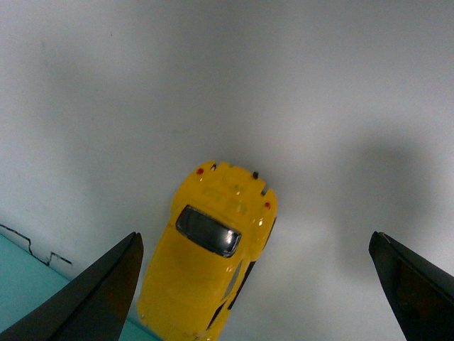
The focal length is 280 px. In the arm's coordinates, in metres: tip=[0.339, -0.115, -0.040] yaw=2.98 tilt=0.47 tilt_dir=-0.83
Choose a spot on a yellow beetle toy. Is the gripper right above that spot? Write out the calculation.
Yellow beetle toy: at (209, 263)
Going straight down, the gripper lands at: (254, 230)
Offset right in the image: about -0.014 m
Offset up in the image: about -0.012 m
Image right, in the arm's axes = (cos(yaw), sin(yaw)) = (cos(2.98), sin(2.98)) = (-0.987, 0.161)
Image up, in the arm's axes = (-sin(yaw), cos(yaw)) = (-0.161, -0.987)
Move = offset right * image right + offset up * image up = -0.014 * (-0.987, 0.161) + (-0.012) * (-0.161, -0.987) = (0.016, 0.010) m
New position = tip + move = (0.339, -0.115) + (0.016, 0.010) = (0.355, -0.105) m
Distance to move = sqrt(0.016^2 + 0.010^2) = 0.019 m
Lined up (within 0.02 m)? 0.019 < 0.02, so yes
